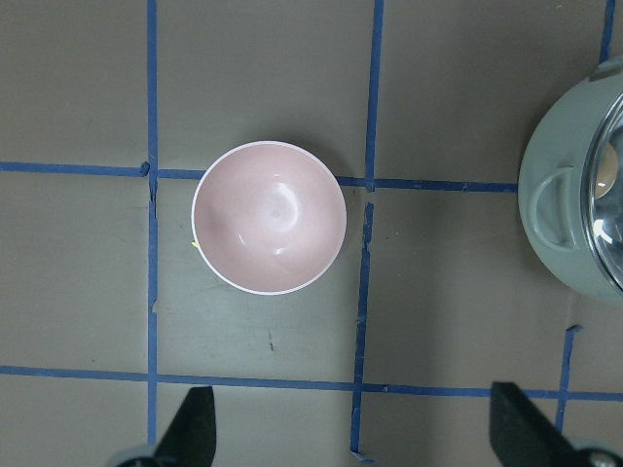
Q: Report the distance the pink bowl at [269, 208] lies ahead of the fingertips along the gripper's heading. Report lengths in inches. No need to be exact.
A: 13 inches along the approach axis.
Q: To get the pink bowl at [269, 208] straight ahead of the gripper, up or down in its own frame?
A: Shift up.
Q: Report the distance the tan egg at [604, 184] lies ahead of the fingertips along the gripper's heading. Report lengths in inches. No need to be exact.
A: 11 inches along the approach axis.
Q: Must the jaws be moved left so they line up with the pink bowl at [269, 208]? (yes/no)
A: Yes.
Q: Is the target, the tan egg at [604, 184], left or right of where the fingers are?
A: For the tan egg at [604, 184], it's right.
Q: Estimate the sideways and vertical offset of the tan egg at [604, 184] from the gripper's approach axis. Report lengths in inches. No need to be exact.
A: The gripper should go 11 inches to the right and 3 inches up.
